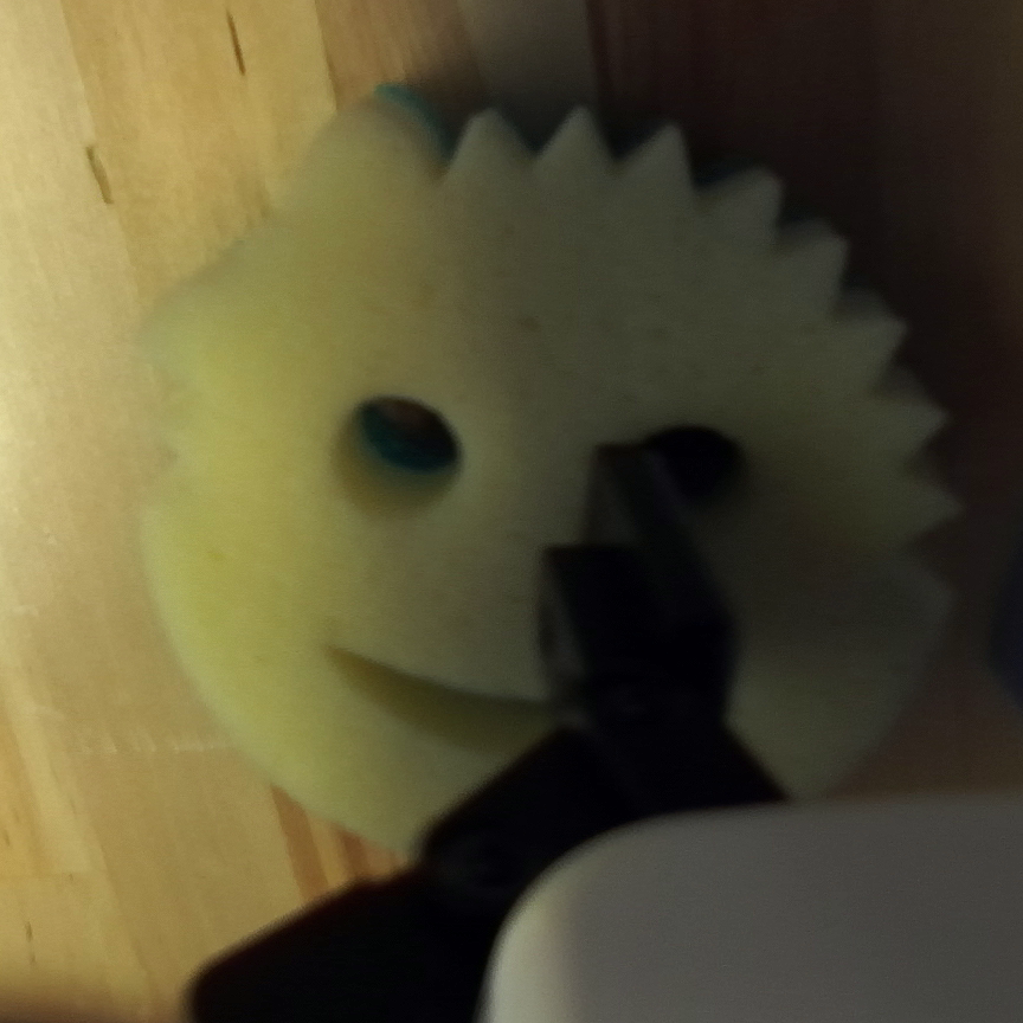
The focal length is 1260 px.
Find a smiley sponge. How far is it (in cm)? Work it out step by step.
Pixel: (499, 304)
Edges: (153, 505), (928, 401)
Span in pixels = sqrt((928 - 153)**2 + (505 - 401)**2) = 782 px
True span ~ 9.3 cm
Distance = focal length * true span / span in pixels = 1260 * 9.3 / 782 = 15.0 cm
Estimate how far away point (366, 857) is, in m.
0.224
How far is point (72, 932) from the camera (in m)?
0.242
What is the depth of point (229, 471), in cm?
15.4
